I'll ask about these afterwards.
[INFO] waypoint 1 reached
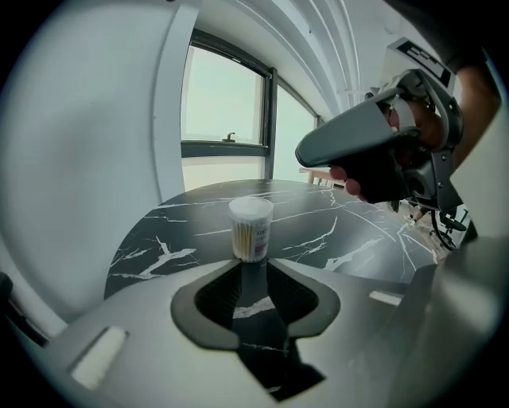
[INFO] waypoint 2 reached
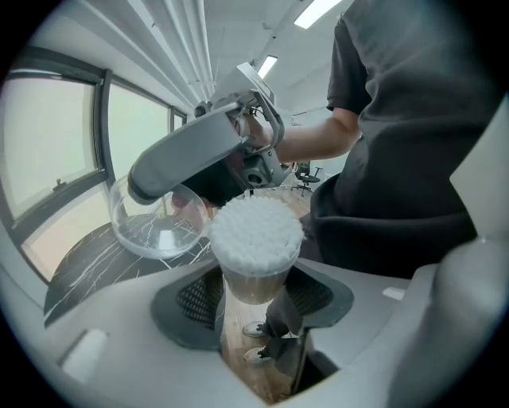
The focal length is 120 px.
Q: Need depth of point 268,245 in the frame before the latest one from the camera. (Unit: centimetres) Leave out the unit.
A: 18.7
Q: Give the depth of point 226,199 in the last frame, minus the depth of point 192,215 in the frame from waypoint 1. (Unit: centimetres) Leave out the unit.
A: -10.9
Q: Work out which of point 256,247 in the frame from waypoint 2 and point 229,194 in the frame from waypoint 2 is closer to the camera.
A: point 256,247 in the frame from waypoint 2
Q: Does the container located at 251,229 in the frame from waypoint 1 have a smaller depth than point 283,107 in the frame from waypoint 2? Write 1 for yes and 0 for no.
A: 1
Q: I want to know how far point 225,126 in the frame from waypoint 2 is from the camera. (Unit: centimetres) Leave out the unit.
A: 7.1
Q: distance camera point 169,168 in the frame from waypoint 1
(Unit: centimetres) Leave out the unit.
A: 36.9
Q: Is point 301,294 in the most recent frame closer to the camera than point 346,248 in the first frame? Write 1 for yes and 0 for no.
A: 1
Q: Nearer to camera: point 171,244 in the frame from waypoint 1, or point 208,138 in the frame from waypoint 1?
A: point 171,244 in the frame from waypoint 1
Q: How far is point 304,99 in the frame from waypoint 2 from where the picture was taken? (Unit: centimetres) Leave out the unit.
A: 275.5
